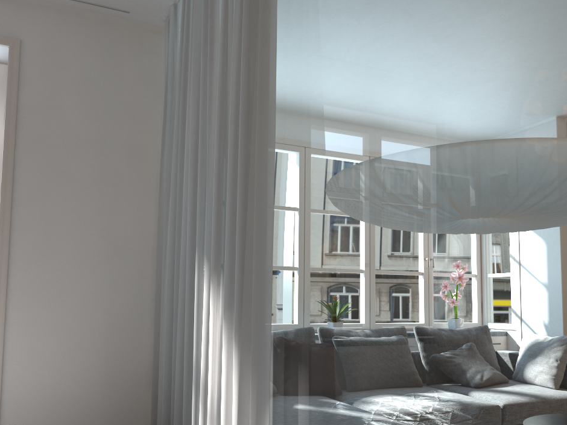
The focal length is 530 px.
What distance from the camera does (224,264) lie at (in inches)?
82.5

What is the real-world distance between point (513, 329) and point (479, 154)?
0.32 m

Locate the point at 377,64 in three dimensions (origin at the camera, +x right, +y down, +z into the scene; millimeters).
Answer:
(229, -357, 1326)

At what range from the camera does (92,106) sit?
324cm

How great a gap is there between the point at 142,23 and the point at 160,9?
0.71 feet

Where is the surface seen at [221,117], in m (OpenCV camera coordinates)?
(-0.24, -0.37, 2.12)

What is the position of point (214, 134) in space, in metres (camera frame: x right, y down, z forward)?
(-0.29, -0.32, 2.24)

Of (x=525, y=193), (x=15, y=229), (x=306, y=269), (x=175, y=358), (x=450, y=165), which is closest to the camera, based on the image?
(x=525, y=193)

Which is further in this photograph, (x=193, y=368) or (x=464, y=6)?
(x=193, y=368)

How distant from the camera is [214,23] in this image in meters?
2.37

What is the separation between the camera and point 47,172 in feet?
10.1

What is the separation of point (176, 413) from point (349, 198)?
152 cm

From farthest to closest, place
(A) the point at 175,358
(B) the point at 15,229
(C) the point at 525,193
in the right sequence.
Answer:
(B) the point at 15,229 → (A) the point at 175,358 → (C) the point at 525,193

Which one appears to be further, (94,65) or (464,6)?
(94,65)

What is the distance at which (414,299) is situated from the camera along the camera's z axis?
1.11 metres

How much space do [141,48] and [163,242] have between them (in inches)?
49.4

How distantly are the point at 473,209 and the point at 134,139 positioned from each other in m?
2.69

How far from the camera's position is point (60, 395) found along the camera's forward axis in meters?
2.92

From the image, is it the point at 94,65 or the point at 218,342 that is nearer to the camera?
the point at 218,342

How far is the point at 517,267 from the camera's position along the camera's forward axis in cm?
88

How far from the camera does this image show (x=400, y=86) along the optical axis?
4.03ft

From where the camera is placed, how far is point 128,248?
3.19 metres

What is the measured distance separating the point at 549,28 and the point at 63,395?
2.95 m
